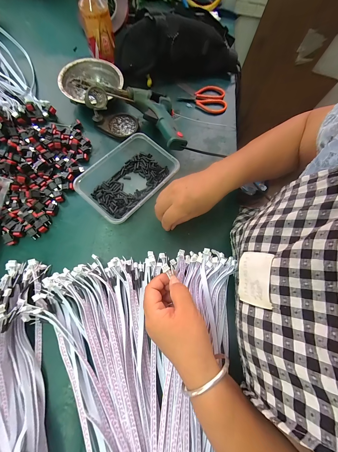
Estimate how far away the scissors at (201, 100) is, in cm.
43.6
